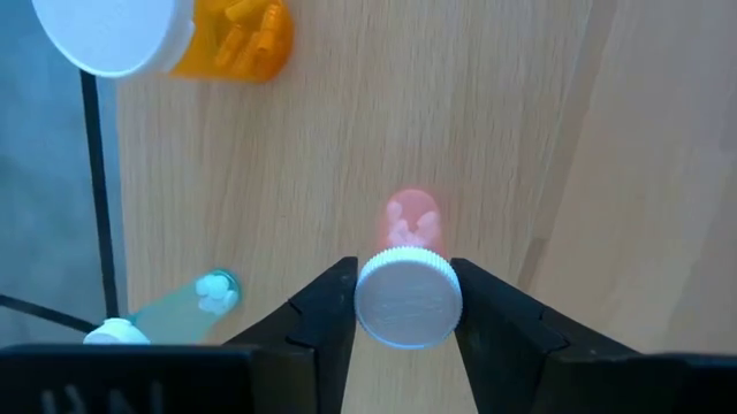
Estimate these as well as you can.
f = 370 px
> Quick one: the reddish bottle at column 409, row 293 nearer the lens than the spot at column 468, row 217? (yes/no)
Yes.
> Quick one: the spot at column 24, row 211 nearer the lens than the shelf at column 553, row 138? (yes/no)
No.
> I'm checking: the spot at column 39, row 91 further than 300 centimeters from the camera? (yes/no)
No.
